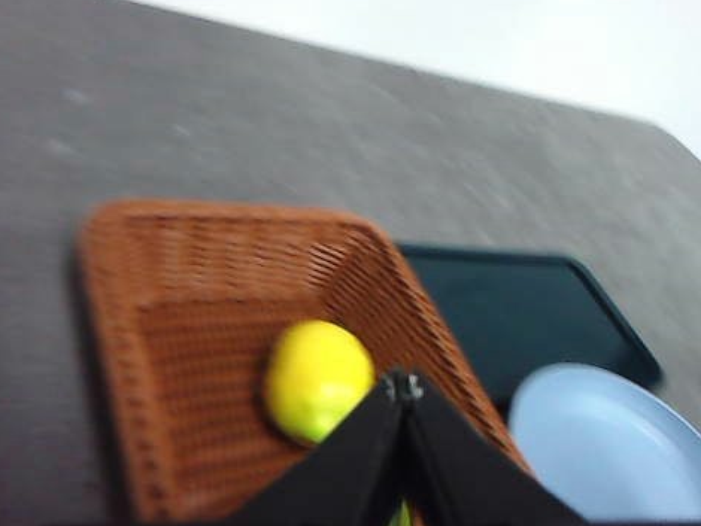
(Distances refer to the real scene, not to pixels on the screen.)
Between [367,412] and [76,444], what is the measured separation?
275mm

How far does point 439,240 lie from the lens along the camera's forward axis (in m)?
0.601

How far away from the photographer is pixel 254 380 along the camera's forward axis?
0.396 metres

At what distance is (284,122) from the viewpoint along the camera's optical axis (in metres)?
0.646

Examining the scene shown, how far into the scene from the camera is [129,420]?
28.8 cm

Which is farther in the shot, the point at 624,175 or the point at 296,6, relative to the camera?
the point at 624,175

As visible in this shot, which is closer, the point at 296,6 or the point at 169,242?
the point at 169,242

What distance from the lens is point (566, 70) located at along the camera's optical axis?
3.218 ft

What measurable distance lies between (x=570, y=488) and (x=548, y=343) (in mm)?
136

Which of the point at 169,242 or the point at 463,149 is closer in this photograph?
the point at 169,242

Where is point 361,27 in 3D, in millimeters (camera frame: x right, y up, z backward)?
(14, 286, -820)

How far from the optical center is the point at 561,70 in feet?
3.208

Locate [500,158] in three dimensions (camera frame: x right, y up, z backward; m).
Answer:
(0.177, 0.124, -0.787)

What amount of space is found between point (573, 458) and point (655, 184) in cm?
60.4

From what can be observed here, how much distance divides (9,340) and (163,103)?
11.11 inches

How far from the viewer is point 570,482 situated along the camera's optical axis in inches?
17.56

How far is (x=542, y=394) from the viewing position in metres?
0.481

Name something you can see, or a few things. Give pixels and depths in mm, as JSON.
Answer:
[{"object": "small yellow lemon", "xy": [315, 377], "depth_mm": 350}]
